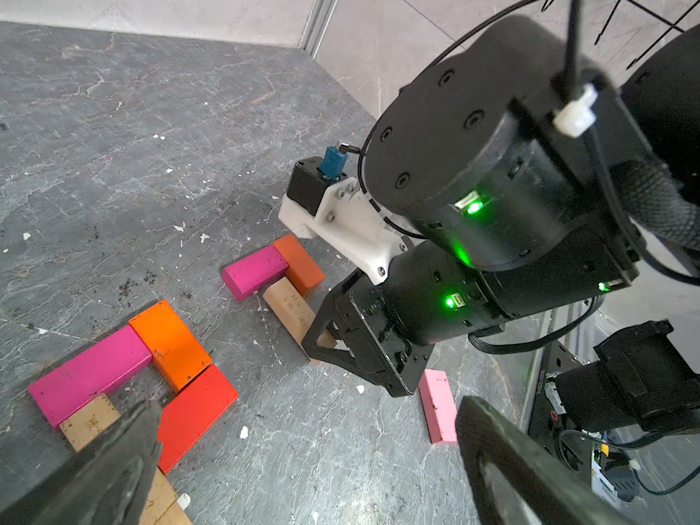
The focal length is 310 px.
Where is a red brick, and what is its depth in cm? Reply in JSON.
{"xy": [195, 416], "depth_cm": 19.9}
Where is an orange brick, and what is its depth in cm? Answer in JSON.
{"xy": [171, 345], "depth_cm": 21.8}
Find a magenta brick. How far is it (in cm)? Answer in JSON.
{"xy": [90, 373], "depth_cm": 18.9}
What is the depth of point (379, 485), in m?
0.24
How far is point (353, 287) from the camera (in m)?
0.18
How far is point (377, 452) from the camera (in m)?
0.25
